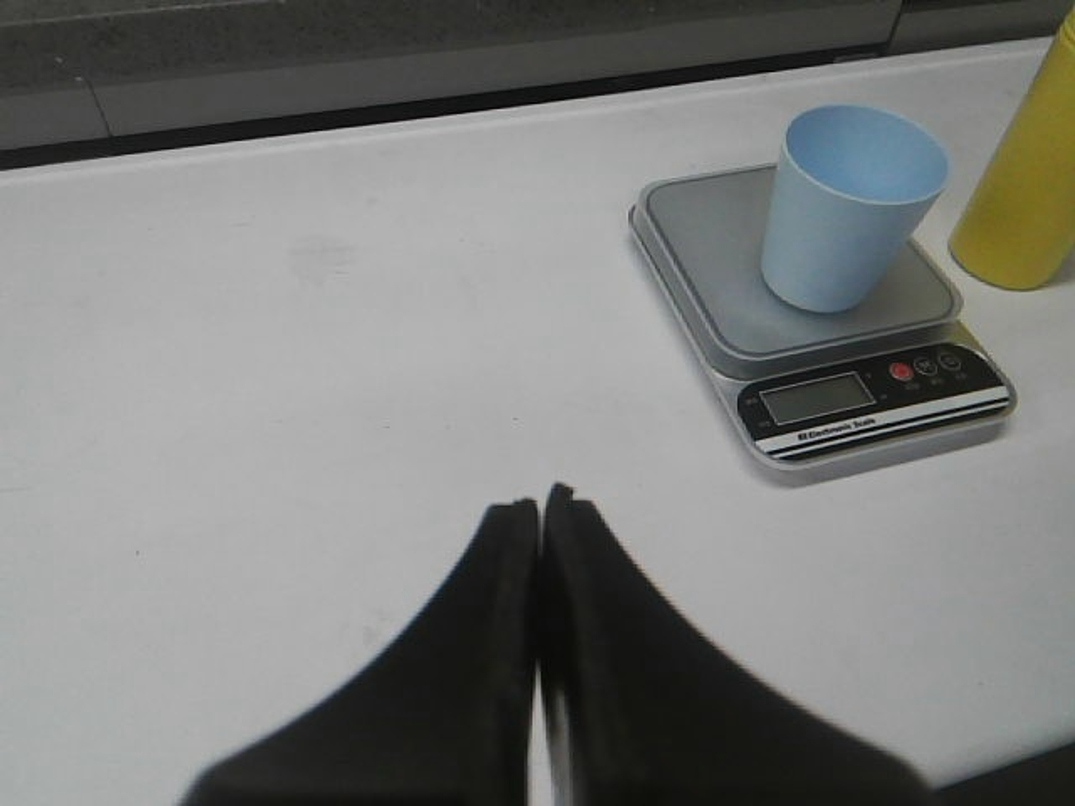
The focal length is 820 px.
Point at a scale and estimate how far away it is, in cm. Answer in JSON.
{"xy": [882, 382], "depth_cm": 42.4}
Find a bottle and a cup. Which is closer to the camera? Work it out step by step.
Bottle: at (1013, 235), depth ≈ 47.7 cm
Cup: at (860, 172), depth ≈ 42.0 cm
Comparison: 42.0 < 47.7
Closer: cup
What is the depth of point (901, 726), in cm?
33.4
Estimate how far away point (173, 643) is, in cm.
34.6
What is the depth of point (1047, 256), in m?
0.478
